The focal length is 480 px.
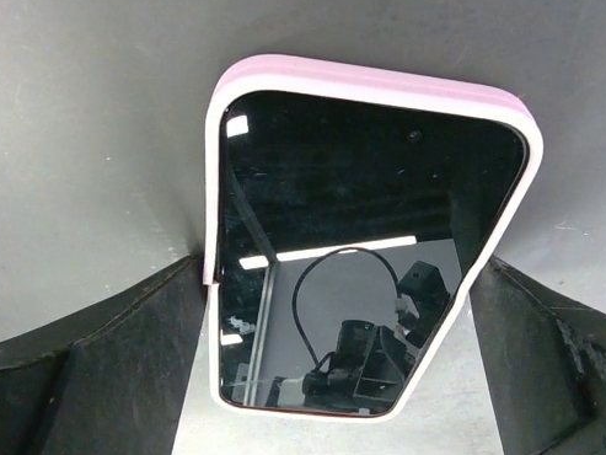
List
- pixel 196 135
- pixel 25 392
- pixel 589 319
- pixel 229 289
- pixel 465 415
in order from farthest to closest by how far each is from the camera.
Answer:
pixel 465 415
pixel 229 289
pixel 196 135
pixel 589 319
pixel 25 392

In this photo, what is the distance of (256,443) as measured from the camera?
25.0 cm

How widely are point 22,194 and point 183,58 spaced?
0.065 meters

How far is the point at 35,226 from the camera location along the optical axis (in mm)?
143

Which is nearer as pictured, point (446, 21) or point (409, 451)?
point (446, 21)

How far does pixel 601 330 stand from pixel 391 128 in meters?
0.056

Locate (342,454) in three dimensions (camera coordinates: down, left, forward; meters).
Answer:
(0.119, -0.021, 0.258)

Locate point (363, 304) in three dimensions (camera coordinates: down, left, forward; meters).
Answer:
(0.023, -0.018, 0.147)

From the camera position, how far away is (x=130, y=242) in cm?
14.6

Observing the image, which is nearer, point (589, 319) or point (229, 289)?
point (589, 319)

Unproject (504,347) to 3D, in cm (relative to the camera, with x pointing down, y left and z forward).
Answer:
(2.9, -4.8, 11.4)

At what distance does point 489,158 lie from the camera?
0.351 feet

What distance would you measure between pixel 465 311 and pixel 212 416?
0.429ft

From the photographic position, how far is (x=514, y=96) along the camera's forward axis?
4.08 inches

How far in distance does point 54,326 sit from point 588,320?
0.101m

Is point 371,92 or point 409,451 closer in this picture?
point 371,92

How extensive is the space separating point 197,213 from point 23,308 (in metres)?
0.082

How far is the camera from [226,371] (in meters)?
0.174

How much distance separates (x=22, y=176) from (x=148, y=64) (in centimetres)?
5.2

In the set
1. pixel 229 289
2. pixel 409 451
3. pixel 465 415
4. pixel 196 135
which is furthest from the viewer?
pixel 409 451

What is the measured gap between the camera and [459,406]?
0.215m

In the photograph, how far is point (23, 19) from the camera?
3.87 inches

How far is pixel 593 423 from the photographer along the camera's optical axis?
0.075 metres
